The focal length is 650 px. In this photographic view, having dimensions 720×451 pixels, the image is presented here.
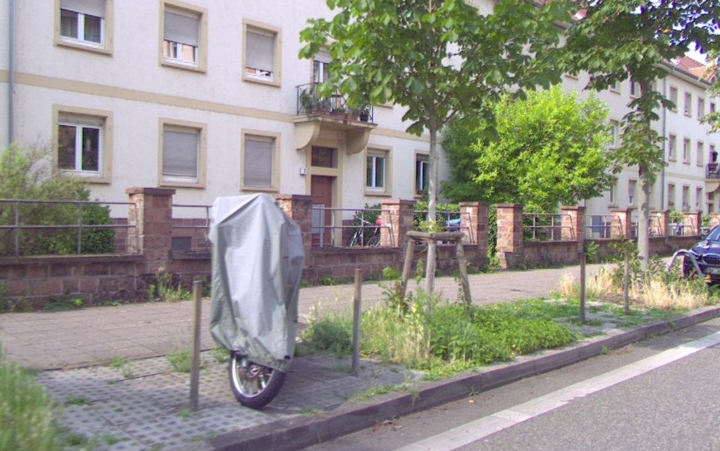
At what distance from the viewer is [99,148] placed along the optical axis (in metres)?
14.8

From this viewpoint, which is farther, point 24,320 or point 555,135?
point 555,135

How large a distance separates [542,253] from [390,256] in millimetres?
6100

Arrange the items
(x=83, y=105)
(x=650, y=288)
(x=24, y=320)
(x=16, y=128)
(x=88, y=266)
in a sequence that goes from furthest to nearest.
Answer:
(x=83, y=105) → (x=16, y=128) → (x=650, y=288) → (x=88, y=266) → (x=24, y=320)

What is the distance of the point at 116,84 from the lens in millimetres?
14942

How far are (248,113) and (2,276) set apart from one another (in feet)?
36.6

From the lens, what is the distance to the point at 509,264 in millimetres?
17153

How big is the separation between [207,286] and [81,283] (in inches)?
184

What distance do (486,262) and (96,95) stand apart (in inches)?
389

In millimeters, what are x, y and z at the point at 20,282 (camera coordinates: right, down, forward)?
(-4277, 699, 7722)

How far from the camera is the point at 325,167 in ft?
67.2

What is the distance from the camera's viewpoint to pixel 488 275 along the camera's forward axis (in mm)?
14679

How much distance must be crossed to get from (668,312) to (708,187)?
43.0 meters

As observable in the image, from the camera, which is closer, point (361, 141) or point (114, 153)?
point (114, 153)

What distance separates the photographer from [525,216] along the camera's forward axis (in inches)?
724

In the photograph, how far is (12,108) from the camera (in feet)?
42.6

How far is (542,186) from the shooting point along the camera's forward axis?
22.9 metres

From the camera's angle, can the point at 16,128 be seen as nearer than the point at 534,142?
Yes

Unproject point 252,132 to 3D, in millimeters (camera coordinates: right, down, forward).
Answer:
(-3054, -2546, 18198)

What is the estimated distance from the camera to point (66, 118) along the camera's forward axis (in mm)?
14203

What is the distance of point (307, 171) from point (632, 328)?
40.5 feet

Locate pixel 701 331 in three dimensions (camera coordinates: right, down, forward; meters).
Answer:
(4.59, 1.38, 9.75)

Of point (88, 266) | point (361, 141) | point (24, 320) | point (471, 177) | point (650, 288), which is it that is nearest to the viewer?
point (24, 320)
